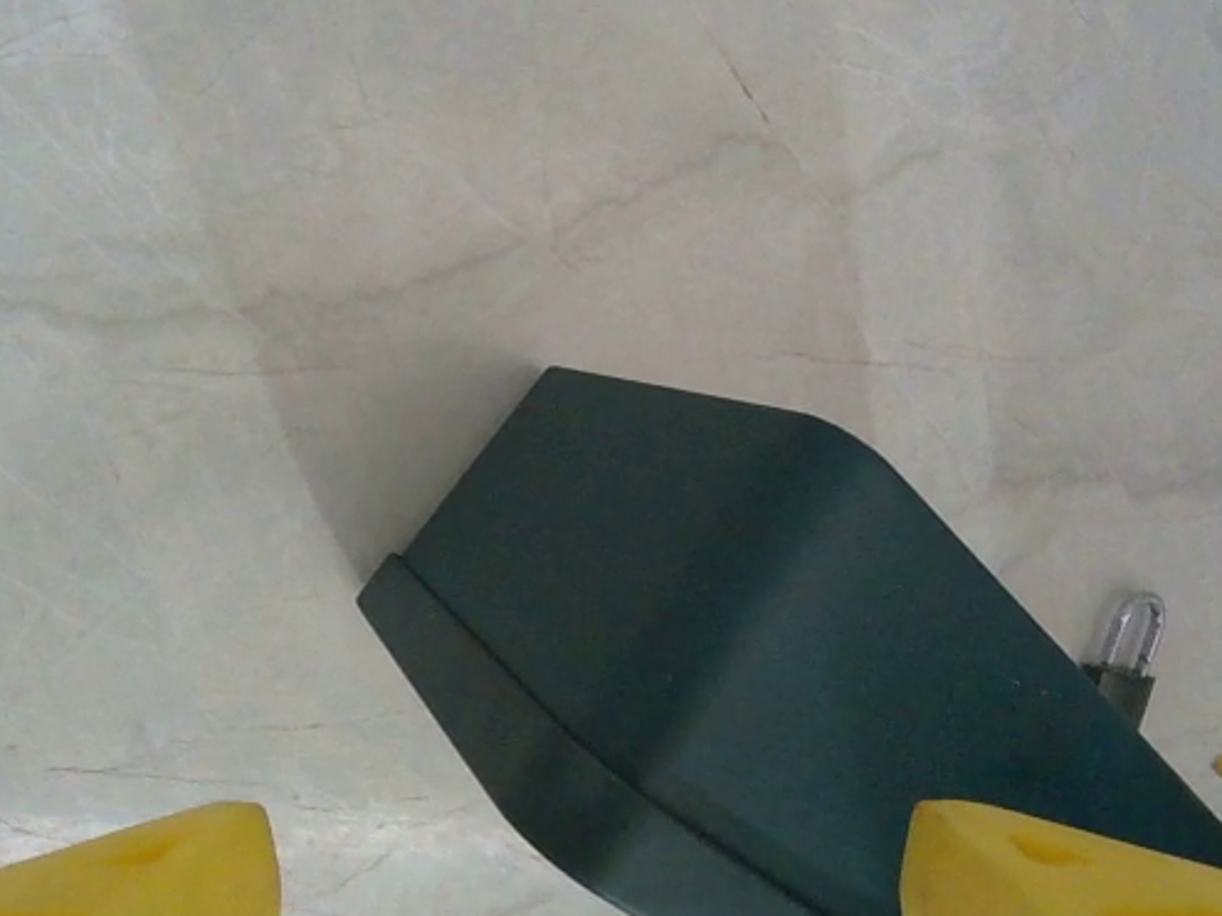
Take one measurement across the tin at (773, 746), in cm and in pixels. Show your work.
Real span ≈ 7.7 cm
Edges: (609, 901), (975, 559)
Span in the image = √((975 − 609)² + (901 − 559)²) = 501 px
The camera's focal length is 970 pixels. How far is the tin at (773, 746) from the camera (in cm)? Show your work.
Distance = focal length × real span / span in the image = 970 × 7.7 / 501 = 14.9 cm
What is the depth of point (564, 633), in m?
0.161
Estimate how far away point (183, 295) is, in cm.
21.5
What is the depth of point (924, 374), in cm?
30.0
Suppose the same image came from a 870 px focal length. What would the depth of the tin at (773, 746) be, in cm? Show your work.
Distance = focal length × real span / span in the image = 870 × 7.7 / 501 = 13.4 cm
